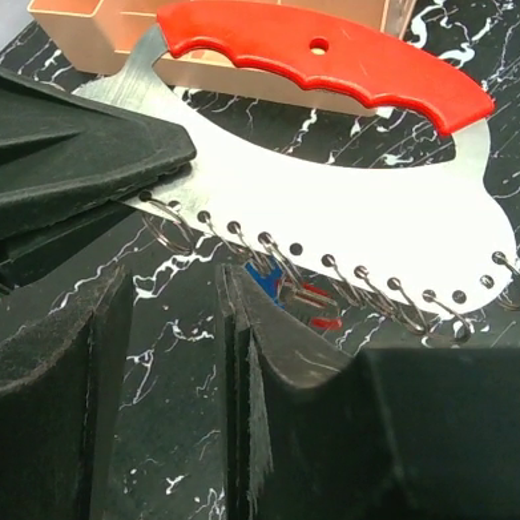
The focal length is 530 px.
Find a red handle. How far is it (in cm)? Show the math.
Location: (325, 51)
Endpoints: (160, 9), (493, 106)
Size in pixels = √((493 − 160)² + (106 − 9)²) = 347 px
Actual size ≈ 11.5 cm
Distance = focal length × actual size / size in pixels = 530 × 11.5 / 347 = 17.6 cm
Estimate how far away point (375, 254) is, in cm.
15.4
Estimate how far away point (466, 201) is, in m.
0.157
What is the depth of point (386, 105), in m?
0.169
